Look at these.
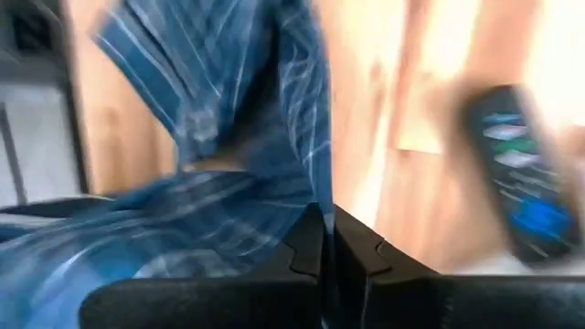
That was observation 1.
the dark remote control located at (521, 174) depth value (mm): 208
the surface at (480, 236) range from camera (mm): 236
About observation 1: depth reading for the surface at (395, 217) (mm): 250
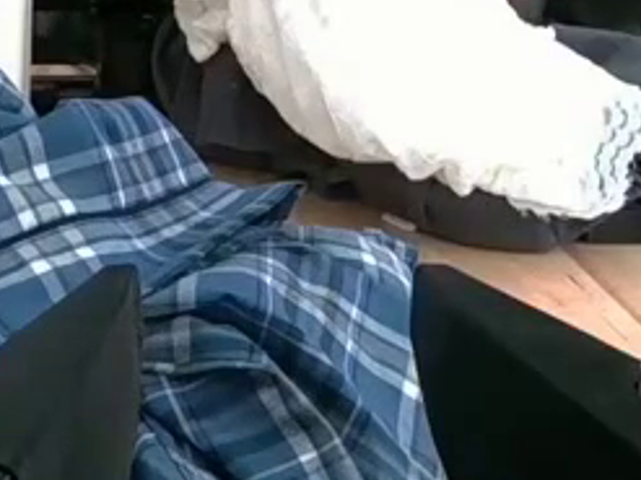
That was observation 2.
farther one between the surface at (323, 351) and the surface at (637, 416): surface at (323, 351)
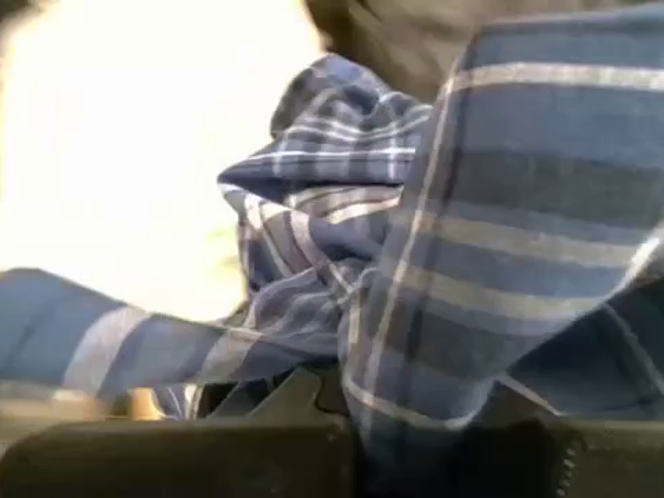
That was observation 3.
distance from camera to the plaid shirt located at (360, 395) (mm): 63
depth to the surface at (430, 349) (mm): 61
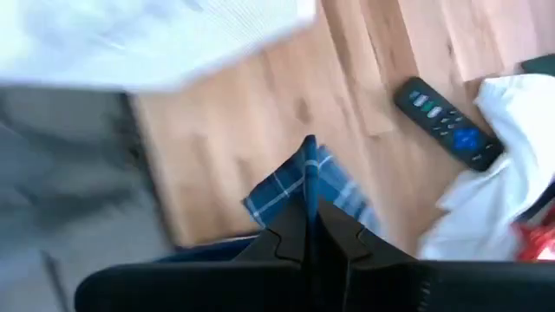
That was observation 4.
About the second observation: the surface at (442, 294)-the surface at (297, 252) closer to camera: surface at (442, 294)
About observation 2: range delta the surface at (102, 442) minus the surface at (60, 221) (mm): -216
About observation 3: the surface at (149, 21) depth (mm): 536
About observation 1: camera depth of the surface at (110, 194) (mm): 322
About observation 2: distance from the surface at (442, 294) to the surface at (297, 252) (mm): 223
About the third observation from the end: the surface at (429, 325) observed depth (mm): 103
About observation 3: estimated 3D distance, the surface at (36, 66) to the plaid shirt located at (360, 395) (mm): 612
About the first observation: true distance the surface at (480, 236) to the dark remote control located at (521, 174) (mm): 60
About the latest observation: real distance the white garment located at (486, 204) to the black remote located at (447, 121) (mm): 101
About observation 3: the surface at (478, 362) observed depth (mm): 59
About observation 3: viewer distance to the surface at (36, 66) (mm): 512
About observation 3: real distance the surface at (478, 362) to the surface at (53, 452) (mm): 48
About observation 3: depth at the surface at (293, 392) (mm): 64
